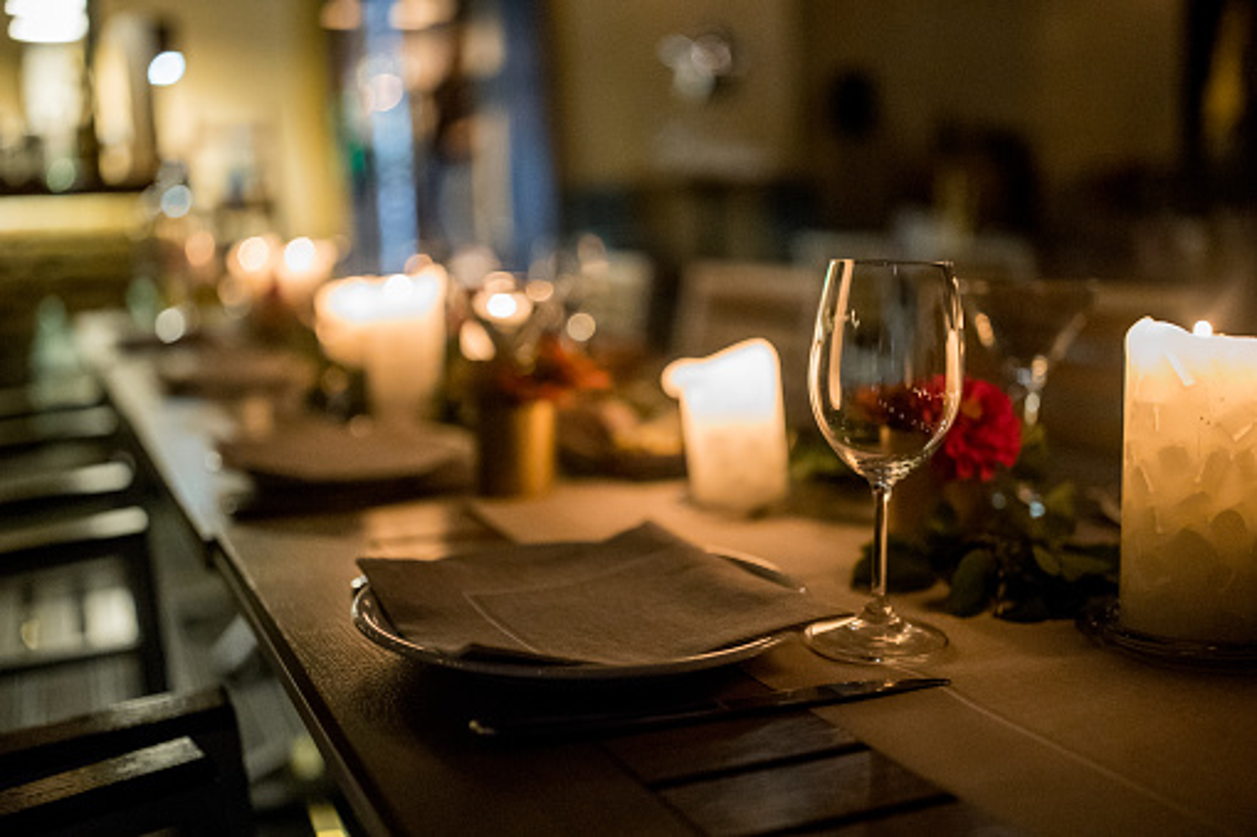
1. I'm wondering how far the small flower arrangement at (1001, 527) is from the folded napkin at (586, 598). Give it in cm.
~26.9 centimetres
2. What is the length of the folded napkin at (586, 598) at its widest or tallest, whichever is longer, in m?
~0.257 metres
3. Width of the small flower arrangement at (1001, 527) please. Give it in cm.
~15.3 centimetres
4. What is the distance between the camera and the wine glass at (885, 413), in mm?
~1048 millimetres
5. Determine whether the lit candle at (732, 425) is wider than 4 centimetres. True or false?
true
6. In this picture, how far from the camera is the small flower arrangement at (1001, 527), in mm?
~1185 millimetres
